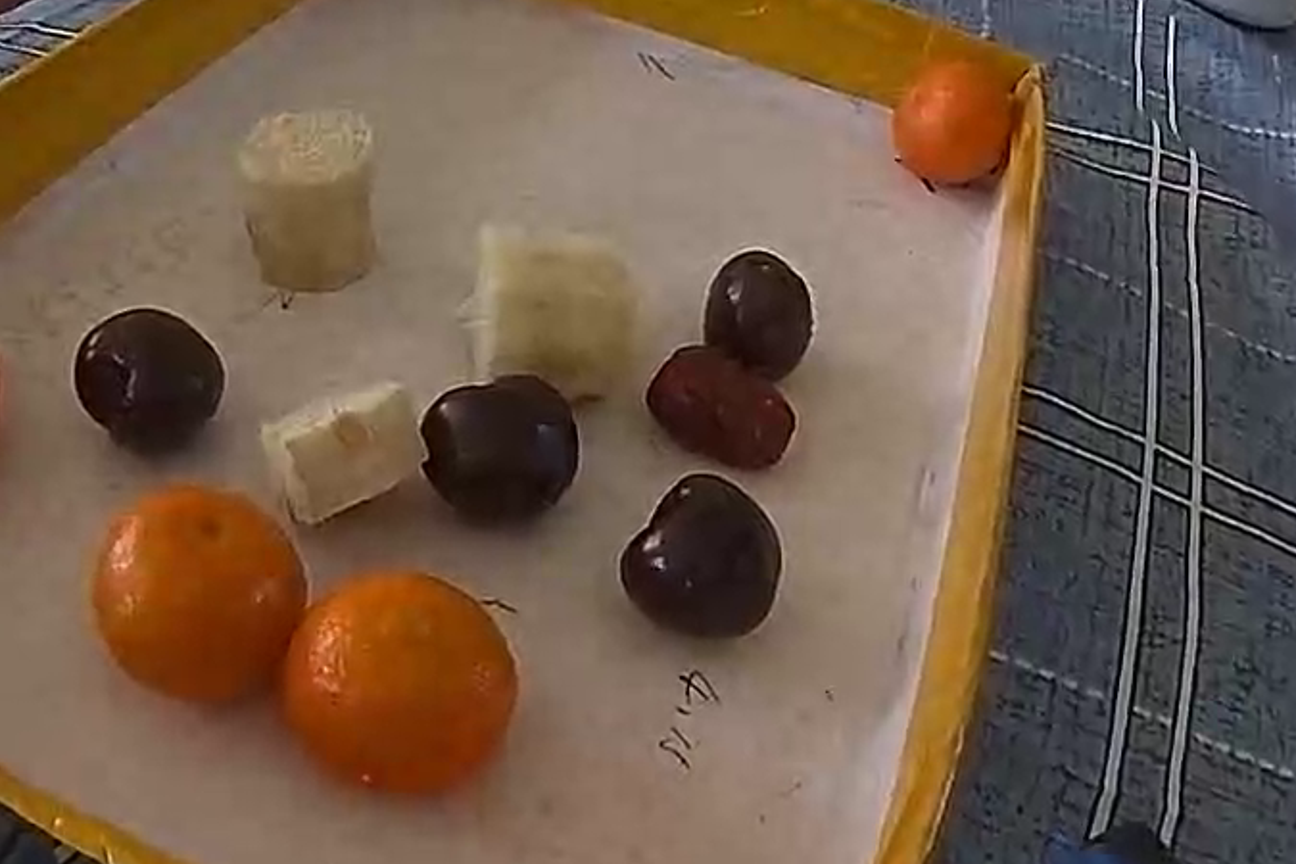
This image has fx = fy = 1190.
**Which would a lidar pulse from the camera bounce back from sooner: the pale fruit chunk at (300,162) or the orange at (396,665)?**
the orange

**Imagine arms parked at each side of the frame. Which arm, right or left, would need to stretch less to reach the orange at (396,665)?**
left

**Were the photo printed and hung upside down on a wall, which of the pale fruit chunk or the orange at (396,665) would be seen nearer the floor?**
the pale fruit chunk

